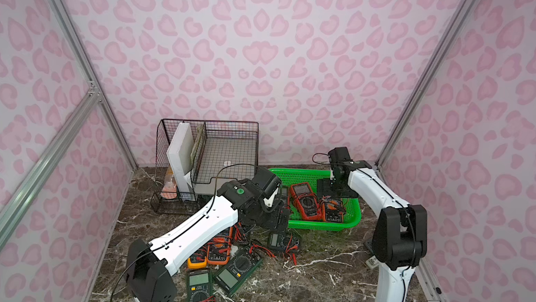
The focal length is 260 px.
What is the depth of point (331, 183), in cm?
87.7
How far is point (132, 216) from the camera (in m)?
1.06
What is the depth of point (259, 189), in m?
0.61
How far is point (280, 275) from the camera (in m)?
0.90
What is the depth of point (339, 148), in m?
0.82
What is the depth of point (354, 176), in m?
0.70
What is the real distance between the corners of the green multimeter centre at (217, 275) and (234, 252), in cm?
9.9
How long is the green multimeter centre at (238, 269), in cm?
15.0
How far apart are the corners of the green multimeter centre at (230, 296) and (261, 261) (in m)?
0.16
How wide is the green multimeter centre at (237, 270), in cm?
8.5
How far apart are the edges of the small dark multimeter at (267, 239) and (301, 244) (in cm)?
12.3
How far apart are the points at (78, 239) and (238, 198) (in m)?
0.67
